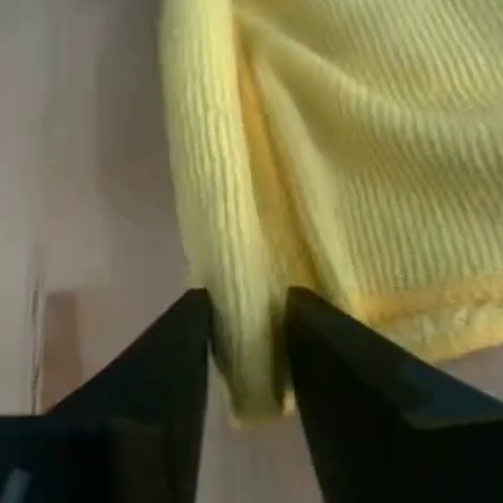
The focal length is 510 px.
<question>Do we move right or left to line up with the yellow towel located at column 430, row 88?
[A] right [B] left</question>
<answer>A</answer>
<question>How far must you still advance to be level with the yellow towel (cm)?</question>
<answer>2.2 cm</answer>
